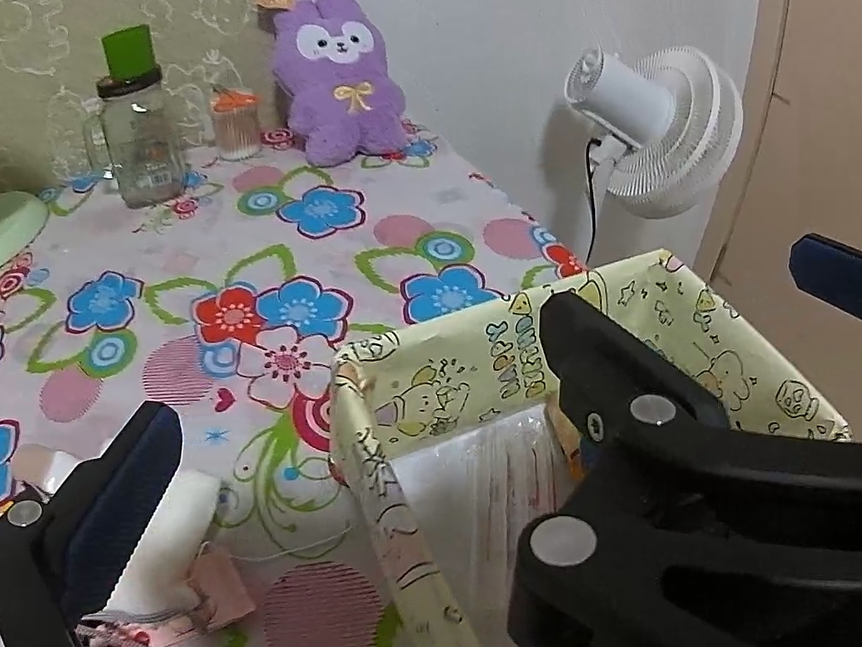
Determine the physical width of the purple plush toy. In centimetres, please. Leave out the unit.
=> 11.8
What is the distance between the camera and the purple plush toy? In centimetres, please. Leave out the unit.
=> 53.4
